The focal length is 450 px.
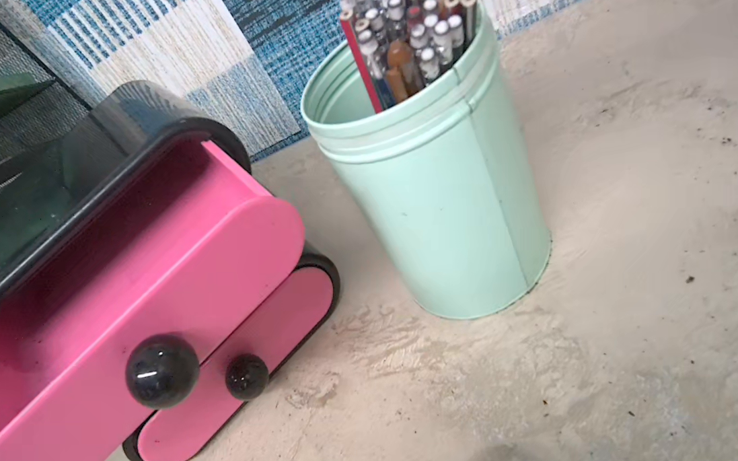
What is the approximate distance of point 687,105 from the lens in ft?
1.13

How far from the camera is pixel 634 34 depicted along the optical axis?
423mm

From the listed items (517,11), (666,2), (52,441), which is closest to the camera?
(52,441)

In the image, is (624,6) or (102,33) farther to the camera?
(102,33)

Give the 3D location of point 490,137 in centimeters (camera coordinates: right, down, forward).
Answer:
(5.9, -4.2, 23.3)

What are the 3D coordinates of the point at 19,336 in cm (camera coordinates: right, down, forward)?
(-22.5, 6.4, 27.2)

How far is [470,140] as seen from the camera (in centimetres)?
22.6

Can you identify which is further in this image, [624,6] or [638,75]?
[624,6]

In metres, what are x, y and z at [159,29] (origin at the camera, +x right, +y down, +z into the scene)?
(-0.261, -0.230, 0.559)

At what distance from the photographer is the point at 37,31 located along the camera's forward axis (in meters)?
0.56

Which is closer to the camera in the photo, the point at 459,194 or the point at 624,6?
the point at 459,194

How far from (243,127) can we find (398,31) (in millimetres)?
476

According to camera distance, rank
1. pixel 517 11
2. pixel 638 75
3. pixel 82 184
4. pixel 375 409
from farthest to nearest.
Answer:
pixel 517 11, pixel 638 75, pixel 375 409, pixel 82 184

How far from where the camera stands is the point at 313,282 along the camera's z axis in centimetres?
34.2

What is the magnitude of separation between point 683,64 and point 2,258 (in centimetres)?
49.1

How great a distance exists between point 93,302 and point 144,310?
0.353 ft

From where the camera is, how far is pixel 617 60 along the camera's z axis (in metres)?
0.41

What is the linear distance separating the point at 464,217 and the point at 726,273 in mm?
144

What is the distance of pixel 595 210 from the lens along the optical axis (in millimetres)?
321

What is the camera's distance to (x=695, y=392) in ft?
0.74

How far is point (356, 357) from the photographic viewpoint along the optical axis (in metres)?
0.33

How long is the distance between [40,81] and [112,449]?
1.774 feet

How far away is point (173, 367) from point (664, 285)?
26.5 centimetres
